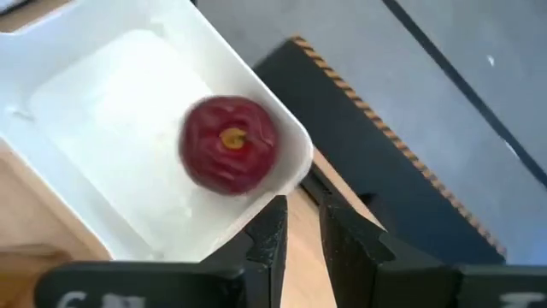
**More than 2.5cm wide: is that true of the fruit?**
yes

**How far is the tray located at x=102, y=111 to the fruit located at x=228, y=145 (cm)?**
approx 13.4cm

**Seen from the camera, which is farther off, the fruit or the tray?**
The tray sits farther back.

